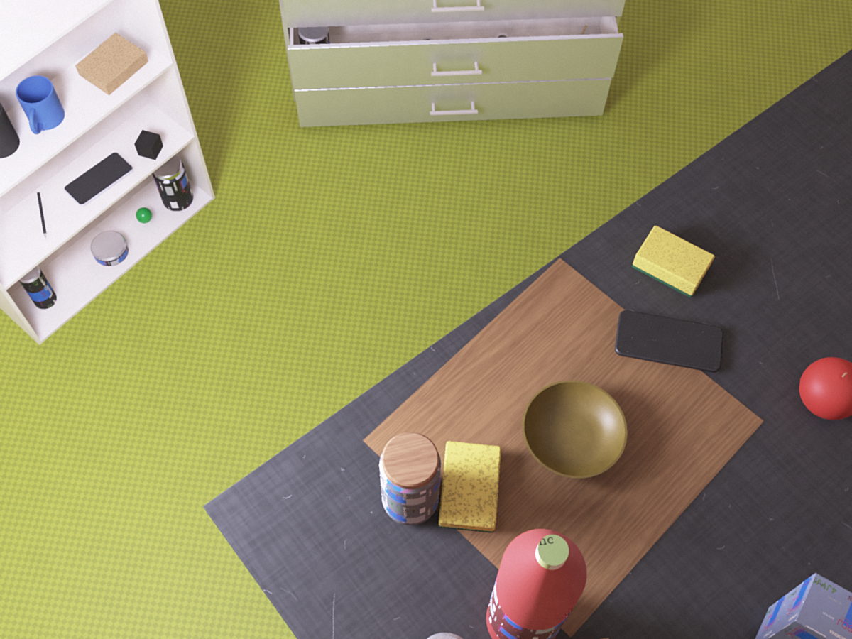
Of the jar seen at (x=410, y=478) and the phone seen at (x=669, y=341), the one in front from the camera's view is the jar.
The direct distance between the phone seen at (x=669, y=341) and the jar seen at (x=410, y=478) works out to 0.5 m.
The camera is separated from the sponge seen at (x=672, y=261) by 1.5 m.
